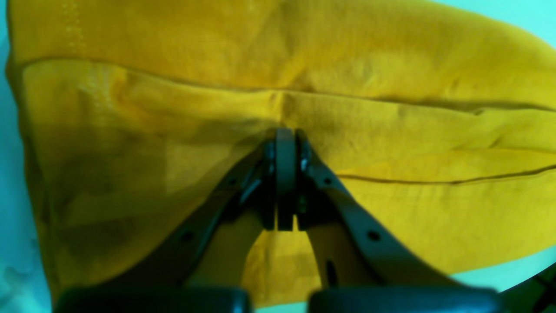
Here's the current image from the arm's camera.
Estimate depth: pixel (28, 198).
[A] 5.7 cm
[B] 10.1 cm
[B]
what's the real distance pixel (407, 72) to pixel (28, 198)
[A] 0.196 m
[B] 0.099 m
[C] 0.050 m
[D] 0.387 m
[A]
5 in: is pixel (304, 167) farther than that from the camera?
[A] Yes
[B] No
[B]
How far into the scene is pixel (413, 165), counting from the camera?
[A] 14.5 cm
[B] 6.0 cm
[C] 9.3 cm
[A]
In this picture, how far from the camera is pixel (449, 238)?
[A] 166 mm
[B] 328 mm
[A]
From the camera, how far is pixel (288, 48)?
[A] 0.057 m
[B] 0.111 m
[B]
